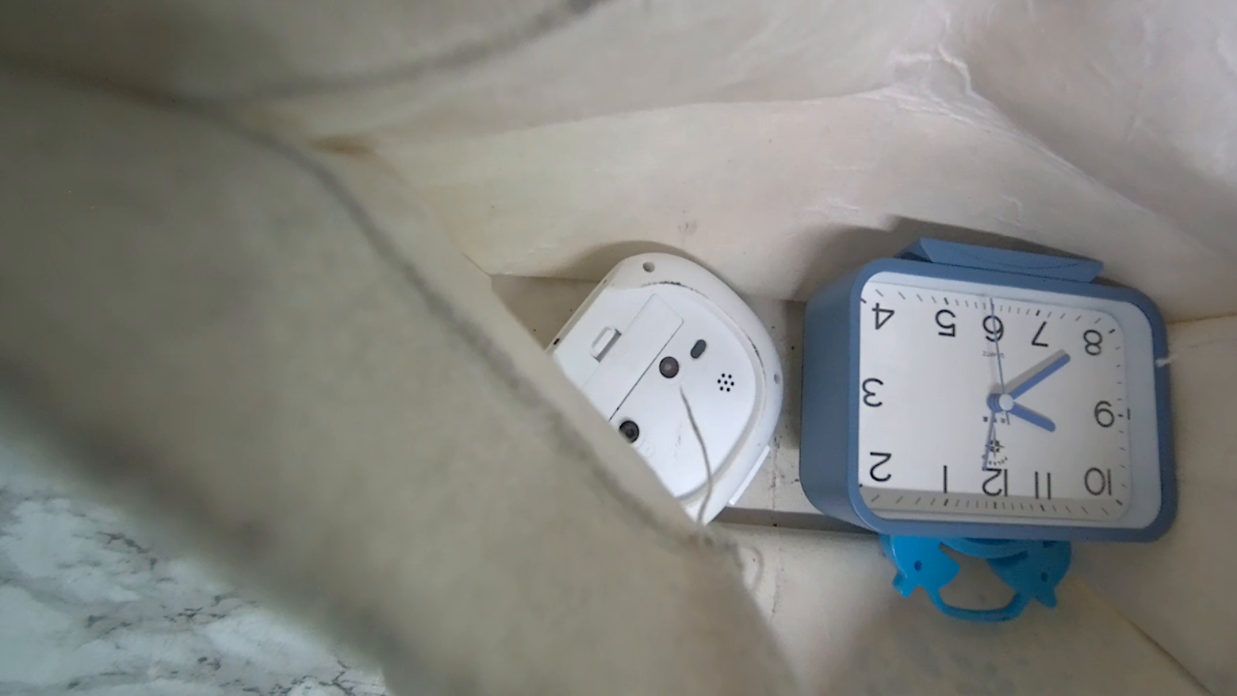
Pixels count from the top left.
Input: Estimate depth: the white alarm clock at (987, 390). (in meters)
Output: 0.214 meters
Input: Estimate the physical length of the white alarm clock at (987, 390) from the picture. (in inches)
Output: 6.2 inches
